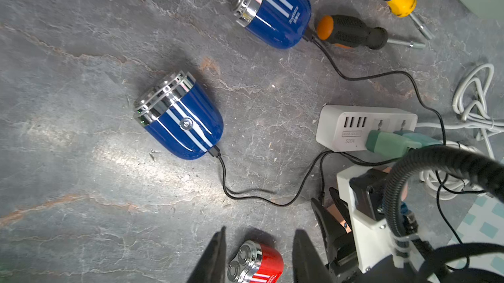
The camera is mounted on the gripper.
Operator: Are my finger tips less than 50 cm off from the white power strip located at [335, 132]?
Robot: yes
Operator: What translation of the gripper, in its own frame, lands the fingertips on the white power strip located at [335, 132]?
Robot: right: 9.4 cm, down: 4.1 cm and forward: 16.8 cm
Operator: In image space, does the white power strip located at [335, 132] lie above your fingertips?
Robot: yes
